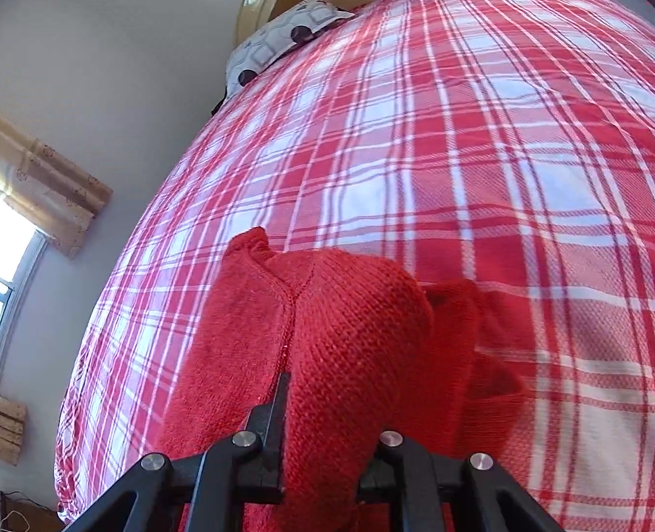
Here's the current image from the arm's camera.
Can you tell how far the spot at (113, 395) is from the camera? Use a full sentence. The spot at (113, 395) is at a depth of 14.0 inches.
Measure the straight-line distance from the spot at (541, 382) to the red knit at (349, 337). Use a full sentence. The direct distance between the spot at (541, 382) and the red knit at (349, 337) works out to 4.3 inches.
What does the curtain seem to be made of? Fabric
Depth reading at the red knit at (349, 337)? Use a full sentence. The red knit at (349, 337) is at a depth of 3.2 inches.
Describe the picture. A black gripper holds a bunched-up piece of knitwear over a bed with a checked cover, with a patterned pillow at the far end and a curtained window to the left.
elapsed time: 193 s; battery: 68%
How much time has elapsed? 193 seconds
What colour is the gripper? Black
